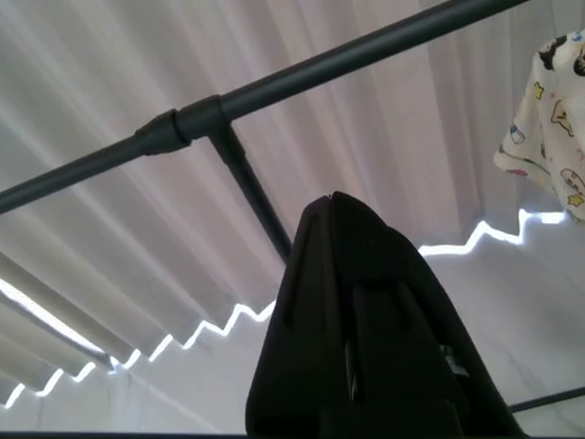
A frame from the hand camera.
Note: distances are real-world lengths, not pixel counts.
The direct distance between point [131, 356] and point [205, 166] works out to 1.009 metres.
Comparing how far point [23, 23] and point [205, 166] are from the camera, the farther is point [205, 166].
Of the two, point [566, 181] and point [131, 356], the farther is point [131, 356].
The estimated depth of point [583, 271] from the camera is 1.251 metres.
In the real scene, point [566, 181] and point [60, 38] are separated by 1.034 metres, point to point.
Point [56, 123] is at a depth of 1.018 metres.
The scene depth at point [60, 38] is 0.880 metres.
